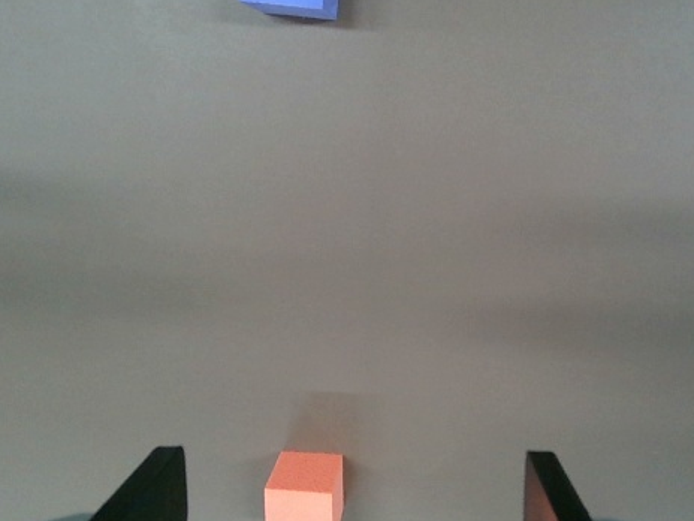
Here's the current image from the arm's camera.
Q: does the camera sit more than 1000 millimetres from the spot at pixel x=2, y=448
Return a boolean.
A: false
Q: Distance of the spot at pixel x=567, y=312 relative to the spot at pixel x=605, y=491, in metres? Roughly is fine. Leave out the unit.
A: 0.19
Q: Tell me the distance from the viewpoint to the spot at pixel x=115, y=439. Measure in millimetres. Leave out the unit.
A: 590
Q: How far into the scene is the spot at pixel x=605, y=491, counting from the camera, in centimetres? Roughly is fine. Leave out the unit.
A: 53
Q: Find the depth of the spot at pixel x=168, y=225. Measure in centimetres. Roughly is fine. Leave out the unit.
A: 52
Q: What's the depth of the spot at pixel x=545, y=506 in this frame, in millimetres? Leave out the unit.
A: 124
